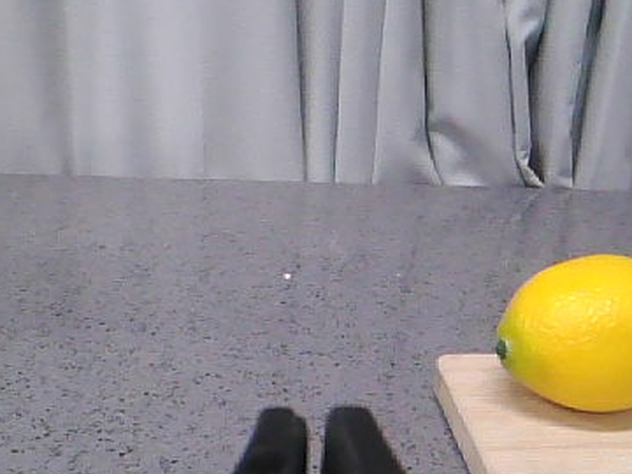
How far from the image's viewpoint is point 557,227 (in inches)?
26.09

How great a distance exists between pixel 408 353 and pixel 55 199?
1.108 ft

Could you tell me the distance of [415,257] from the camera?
595 mm

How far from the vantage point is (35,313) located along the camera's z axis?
49.3 cm

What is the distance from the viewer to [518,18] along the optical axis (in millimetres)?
678

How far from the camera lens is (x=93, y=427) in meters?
0.39

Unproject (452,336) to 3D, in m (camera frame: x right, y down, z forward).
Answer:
(0.076, 0.056, 0.487)

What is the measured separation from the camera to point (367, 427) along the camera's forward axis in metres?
0.11

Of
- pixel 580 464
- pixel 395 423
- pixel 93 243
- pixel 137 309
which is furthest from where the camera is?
pixel 93 243

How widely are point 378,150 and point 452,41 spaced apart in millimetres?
108

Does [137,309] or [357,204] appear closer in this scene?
[137,309]

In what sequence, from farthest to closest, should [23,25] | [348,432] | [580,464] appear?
[23,25], [580,464], [348,432]

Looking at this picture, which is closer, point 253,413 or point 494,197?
point 253,413

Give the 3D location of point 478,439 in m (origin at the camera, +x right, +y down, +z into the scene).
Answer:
(0.067, 0.084, 0.360)

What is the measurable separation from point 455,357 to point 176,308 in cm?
17.2

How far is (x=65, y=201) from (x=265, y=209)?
15.4cm

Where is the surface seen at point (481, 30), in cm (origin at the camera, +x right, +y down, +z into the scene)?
(13.2, -16.5, 68.9)

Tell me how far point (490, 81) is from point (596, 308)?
385mm

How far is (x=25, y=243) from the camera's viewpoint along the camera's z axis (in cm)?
58.8

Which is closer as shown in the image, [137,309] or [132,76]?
[137,309]

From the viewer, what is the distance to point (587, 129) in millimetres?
739

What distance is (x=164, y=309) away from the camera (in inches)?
19.85

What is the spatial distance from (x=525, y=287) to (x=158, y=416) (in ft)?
0.58
